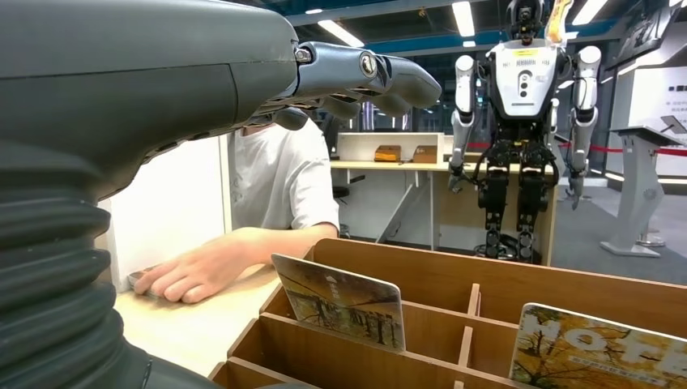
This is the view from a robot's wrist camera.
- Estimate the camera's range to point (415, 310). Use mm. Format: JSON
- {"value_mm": 164}
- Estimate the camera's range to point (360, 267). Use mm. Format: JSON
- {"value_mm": 210}
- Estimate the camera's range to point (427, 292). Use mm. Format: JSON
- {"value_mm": 195}
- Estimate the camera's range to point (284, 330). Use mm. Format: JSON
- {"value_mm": 169}
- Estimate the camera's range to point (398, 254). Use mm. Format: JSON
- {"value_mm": 198}
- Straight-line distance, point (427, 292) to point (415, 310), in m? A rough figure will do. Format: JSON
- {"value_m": 0.03}
